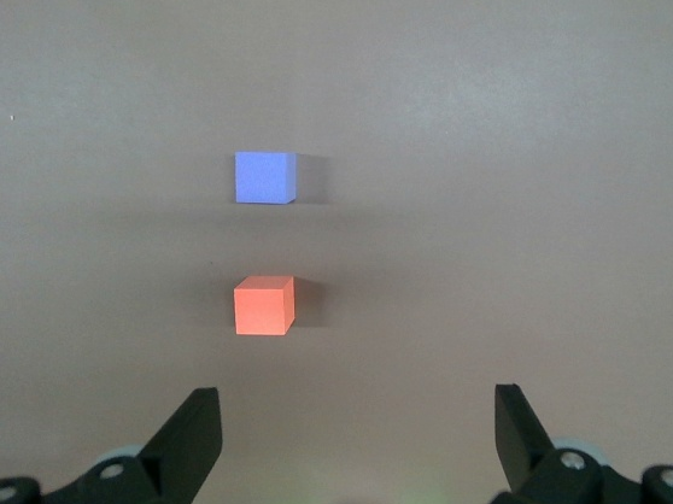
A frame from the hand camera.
**If you cropped rows off the top of the photo one at a time, which of the small violet-purple matte cube @ [264, 177] or the small bright orange-red matte cube @ [262, 303] would disappear first?**
the small violet-purple matte cube

**To approach the small violet-purple matte cube @ [264, 177] from its side facing toward the gripper, should you come in from the right or left, in the camera's view?**
right

